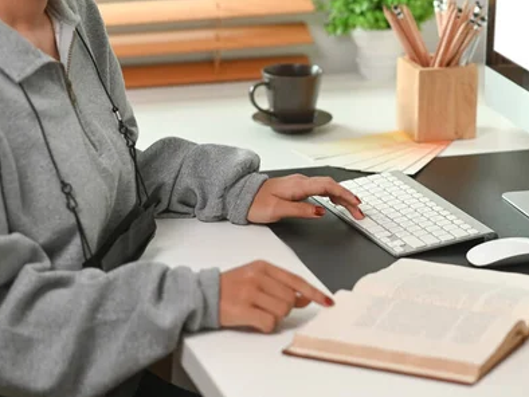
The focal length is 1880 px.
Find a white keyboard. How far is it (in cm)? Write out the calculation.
Position in the image: (406, 215)
Edge pixels: (316, 196), (496, 236)
Apparent size = sqrt((496 - 316)^2 + (236 - 196)^2) = 184 px
Physical size: about 21.7 cm
Distance = focal length * physical size / apparent size = 1880 * 21.7 / 184 = 221.7 cm
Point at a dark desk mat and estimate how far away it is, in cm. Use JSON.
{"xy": [466, 195], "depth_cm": 233.8}
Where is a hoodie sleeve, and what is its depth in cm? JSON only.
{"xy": [181, 157], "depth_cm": 224.5}
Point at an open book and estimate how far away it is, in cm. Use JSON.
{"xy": [433, 318], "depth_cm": 187.1}
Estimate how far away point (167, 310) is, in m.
1.860
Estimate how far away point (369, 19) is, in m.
2.966
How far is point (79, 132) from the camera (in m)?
2.026
